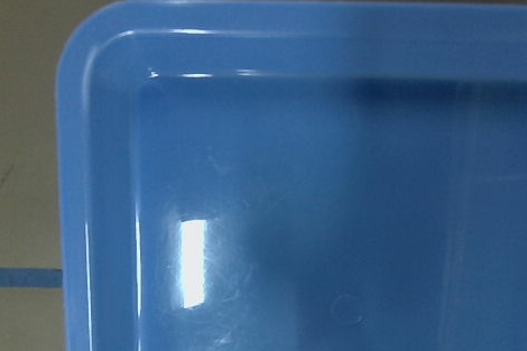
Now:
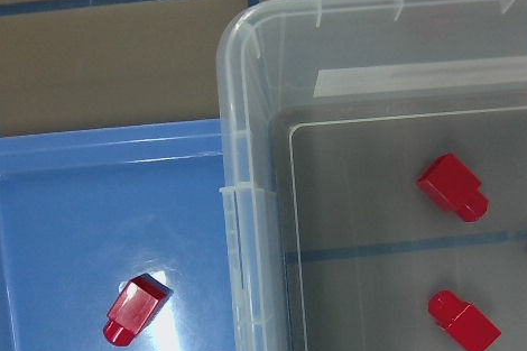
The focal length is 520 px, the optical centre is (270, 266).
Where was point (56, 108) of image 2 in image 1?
out of view
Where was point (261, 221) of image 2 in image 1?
out of view
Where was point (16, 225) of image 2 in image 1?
[164, 175]
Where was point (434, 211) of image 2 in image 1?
out of view
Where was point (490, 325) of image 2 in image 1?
out of view
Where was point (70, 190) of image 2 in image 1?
[271, 120]
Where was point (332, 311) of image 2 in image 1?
out of view
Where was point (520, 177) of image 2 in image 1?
out of view
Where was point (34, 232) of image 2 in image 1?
[195, 191]
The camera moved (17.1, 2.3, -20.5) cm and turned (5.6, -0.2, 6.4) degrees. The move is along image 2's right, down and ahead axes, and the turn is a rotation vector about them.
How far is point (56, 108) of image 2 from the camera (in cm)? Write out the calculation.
In image 1: out of view, so can't triangulate
Depth ≈ 45.3 cm
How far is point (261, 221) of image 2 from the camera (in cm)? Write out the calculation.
In image 1: out of view, so can't triangulate
Depth ≈ 30.3 cm
